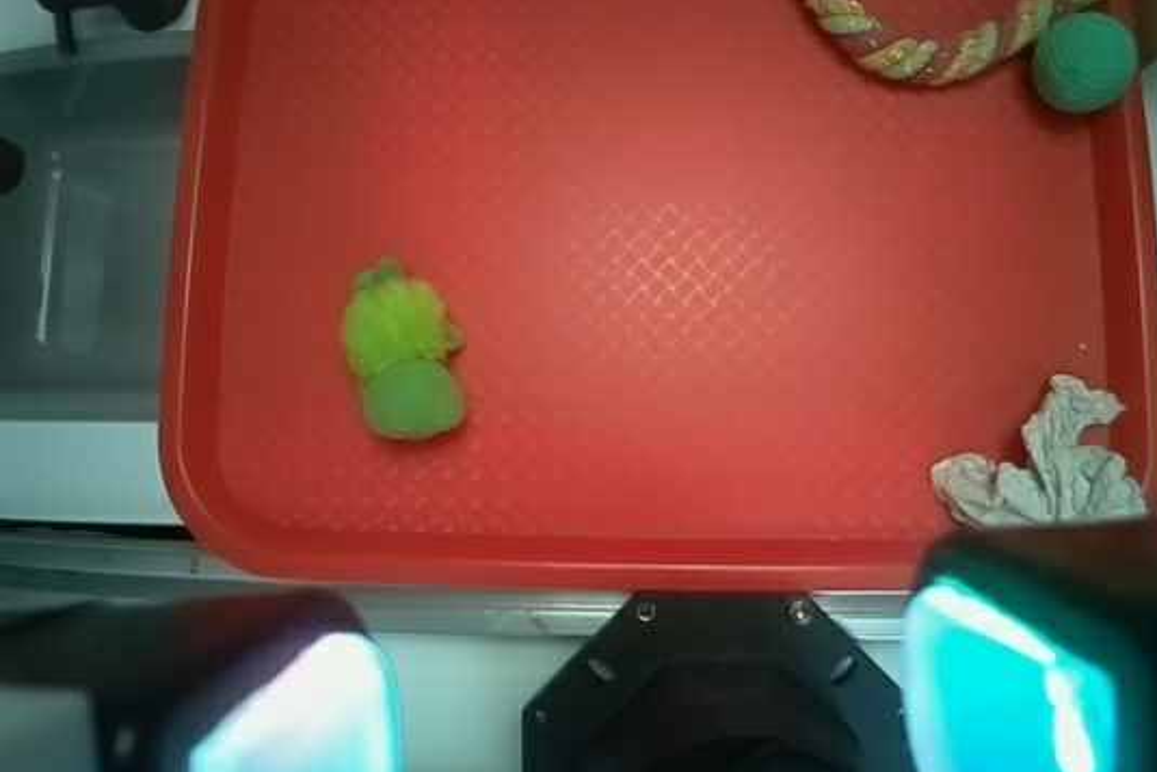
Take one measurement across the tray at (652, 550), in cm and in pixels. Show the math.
Actual size ≈ 41.4 cm
Opposite edges: (174, 234), (1153, 234)
Apparent size = 1153 - 174 = 979 px
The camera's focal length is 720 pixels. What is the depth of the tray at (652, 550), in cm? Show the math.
Distance = focal length × actual size / apparent size = 720 × 41.4 / 979 = 30.4 cm
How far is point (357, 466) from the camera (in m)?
0.293
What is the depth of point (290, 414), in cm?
29.4
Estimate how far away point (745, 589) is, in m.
0.278
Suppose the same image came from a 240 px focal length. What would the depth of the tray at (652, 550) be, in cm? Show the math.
Distance = focal length × actual size / apparent size = 240 × 41.4 / 979 = 10.1 cm
